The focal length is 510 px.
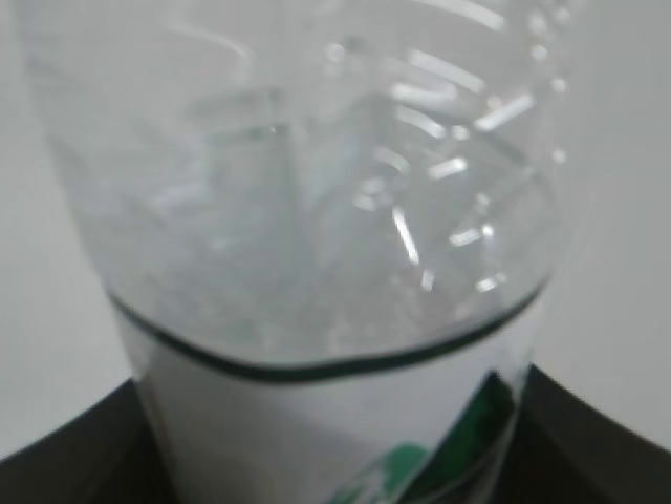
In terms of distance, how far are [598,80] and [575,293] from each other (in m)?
0.139

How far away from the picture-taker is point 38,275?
1.023ft

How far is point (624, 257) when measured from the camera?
293 mm

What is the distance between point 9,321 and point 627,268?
35.1 cm

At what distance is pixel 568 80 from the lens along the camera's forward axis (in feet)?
1.120

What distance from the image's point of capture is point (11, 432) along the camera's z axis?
0.290 m

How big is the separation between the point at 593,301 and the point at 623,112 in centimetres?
12.1

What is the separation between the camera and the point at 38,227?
12.35 inches

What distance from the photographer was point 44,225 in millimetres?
317

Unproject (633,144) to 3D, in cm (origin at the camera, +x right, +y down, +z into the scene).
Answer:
(18.0, -5.4, 31.6)

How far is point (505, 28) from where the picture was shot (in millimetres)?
359

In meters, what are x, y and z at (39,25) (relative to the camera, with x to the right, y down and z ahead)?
(-0.181, -0.126, 0.314)

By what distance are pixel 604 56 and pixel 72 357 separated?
1.231 feet

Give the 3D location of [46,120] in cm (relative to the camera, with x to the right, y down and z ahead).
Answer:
(-17.9, -7.0, 31.9)

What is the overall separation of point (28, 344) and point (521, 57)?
1.186 feet

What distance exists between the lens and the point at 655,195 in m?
0.300

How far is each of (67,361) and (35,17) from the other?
0.209 m

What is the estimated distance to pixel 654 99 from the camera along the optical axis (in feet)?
1.041
